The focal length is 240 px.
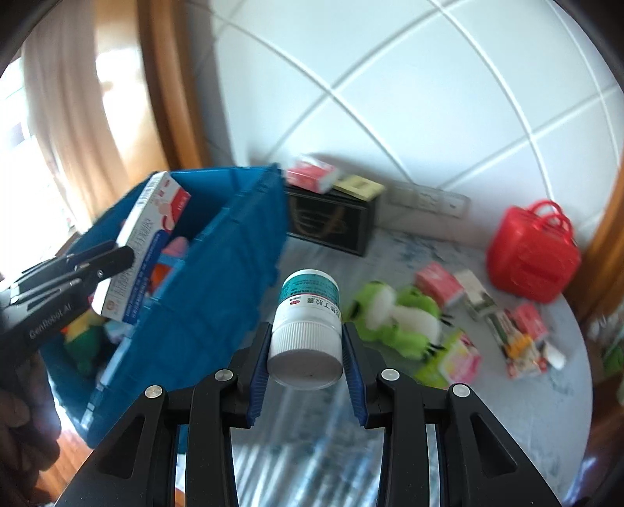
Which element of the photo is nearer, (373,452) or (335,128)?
(373,452)

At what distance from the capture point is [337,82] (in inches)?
19.96

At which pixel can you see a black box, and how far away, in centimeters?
(332,222), 65.2 centimeters

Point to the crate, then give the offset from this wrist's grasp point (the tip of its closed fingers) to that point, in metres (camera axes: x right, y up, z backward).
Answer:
(218, 296), offset (-0.128, -0.008, -0.198)

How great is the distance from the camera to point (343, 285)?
623 mm

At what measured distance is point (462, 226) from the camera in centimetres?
66.9

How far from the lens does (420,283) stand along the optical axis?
56.7 centimetres

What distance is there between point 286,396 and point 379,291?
28.5 centimetres

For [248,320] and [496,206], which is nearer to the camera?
[248,320]

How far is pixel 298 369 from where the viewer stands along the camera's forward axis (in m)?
0.096

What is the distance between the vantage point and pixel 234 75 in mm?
546

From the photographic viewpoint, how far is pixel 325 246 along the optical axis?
28.83 inches

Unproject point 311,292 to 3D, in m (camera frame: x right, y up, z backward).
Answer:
(0.002, -0.013, -0.116)

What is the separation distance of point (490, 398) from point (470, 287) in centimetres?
30.5

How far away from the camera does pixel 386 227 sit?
30.94 inches

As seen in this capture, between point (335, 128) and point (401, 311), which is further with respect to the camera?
point (335, 128)

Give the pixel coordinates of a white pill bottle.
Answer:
(308, 316)

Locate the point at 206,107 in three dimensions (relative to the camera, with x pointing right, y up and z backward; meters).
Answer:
(-0.348, 0.552, -0.644)

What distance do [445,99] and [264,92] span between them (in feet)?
1.699

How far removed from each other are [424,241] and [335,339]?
29.43 inches
